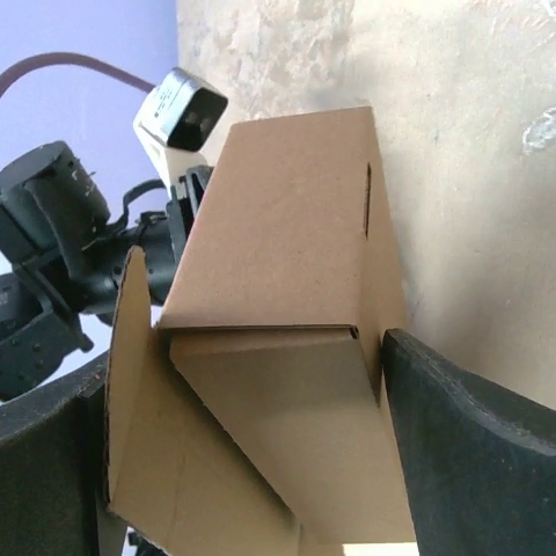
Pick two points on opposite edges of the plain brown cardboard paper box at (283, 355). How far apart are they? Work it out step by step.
True size ≈ 13.8 cm
Edges: (275, 119), (289, 506)
Apparent size = √((289 - 275)² + (506 - 119)²) = 387 px
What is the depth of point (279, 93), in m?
0.403
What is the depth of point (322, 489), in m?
0.173
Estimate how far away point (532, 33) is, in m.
0.201
